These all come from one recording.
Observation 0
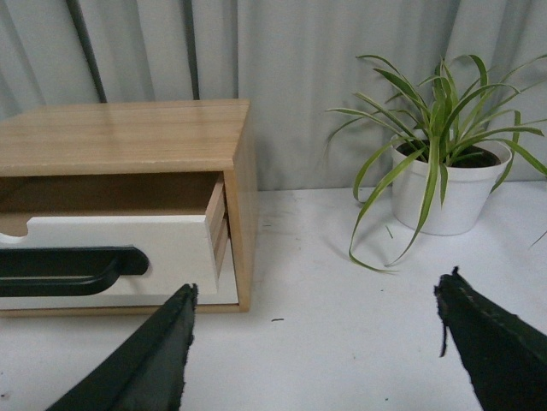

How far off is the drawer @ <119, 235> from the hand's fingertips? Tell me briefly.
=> 21.0 centimeters away.
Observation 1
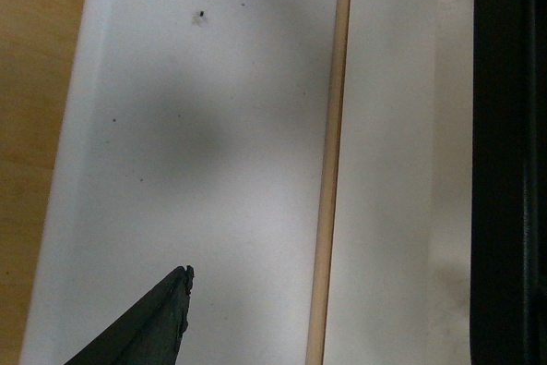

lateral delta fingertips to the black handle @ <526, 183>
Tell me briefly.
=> Something like 4.3 centimeters to the right.
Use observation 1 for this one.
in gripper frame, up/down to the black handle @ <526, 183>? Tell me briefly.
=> Shift 3.0 centimeters up to line up.
